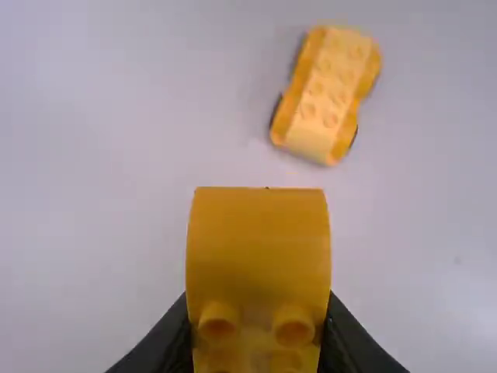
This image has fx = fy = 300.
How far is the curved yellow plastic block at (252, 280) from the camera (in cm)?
6.9
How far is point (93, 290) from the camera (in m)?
0.236
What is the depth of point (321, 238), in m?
0.069
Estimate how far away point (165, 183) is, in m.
0.238
